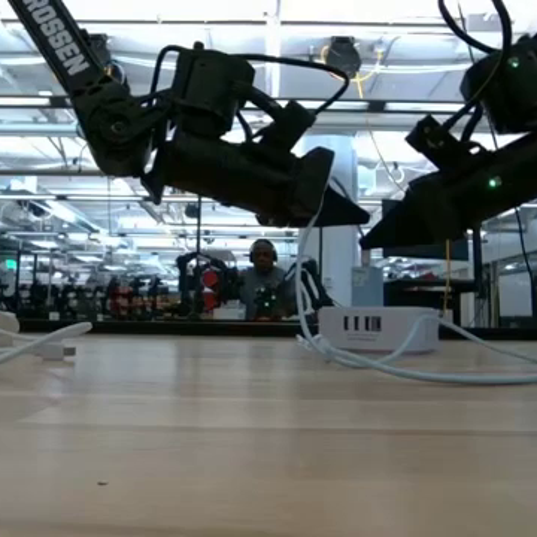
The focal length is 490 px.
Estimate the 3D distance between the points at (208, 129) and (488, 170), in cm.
26.0
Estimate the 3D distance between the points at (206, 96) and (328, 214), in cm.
15.7
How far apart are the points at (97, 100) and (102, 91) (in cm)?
0.9
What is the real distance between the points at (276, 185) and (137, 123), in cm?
13.3
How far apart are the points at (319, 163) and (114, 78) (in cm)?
19.3
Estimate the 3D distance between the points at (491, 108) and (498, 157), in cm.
4.7
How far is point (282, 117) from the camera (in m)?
0.450
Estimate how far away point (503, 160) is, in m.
0.426
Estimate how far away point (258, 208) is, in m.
0.464
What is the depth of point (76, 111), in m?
0.410
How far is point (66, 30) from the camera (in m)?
0.426
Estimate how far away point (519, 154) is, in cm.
41.9
